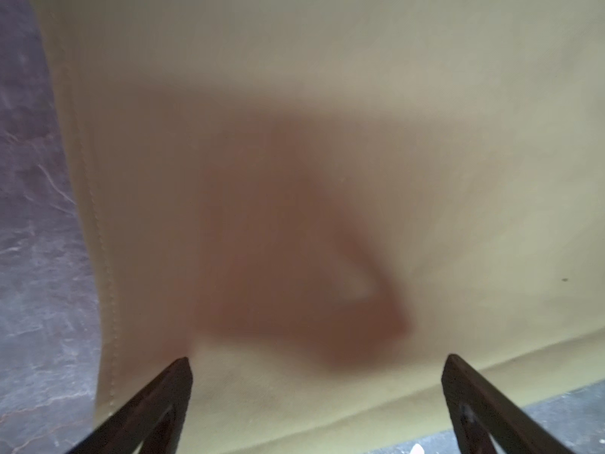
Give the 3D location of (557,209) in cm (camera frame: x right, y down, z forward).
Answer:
(11.0, -0.7, 10.3)

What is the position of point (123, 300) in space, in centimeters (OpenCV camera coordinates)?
(-8.1, 3.1, 12.1)

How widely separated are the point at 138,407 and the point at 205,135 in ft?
0.312

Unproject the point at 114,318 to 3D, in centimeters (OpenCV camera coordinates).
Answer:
(-8.5, 3.9, 12.1)

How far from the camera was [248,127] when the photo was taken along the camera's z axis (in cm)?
11.7

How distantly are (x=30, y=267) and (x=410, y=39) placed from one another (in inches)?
7.54

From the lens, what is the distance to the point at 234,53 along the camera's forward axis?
113mm

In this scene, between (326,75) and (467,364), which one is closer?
(467,364)

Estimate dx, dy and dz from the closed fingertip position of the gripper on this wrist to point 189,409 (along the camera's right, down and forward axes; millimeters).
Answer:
(-58, 30, 27)

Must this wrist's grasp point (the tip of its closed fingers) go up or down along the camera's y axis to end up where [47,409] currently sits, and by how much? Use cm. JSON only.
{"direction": "down", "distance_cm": 2.9}

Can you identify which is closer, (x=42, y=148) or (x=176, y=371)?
(x=176, y=371)

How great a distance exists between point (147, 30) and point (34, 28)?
4.3 cm

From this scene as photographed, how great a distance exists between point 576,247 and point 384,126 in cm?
9.9

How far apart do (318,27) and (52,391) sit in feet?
0.644

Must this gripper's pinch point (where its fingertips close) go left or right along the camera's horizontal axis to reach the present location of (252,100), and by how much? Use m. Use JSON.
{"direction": "left", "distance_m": 0.028}

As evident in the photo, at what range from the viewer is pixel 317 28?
4.39 inches

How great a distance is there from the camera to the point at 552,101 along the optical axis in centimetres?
10.7

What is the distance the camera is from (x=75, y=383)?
125 millimetres

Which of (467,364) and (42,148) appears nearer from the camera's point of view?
(467,364)

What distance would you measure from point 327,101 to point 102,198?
0.352 feet

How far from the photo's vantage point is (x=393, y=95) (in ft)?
0.368

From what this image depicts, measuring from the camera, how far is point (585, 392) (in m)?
0.145

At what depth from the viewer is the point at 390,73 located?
111mm

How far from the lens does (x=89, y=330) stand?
12.3cm

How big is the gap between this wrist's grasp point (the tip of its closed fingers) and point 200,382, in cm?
6.2
